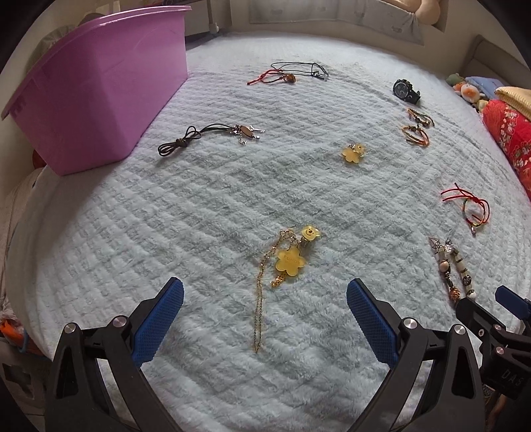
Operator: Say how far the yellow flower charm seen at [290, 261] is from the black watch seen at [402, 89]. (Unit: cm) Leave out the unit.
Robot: 46.1
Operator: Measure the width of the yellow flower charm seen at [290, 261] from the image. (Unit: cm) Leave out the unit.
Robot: 1.8
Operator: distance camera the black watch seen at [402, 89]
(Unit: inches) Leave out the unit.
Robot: 11.8
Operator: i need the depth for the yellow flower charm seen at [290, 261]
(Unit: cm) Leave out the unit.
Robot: 13.7
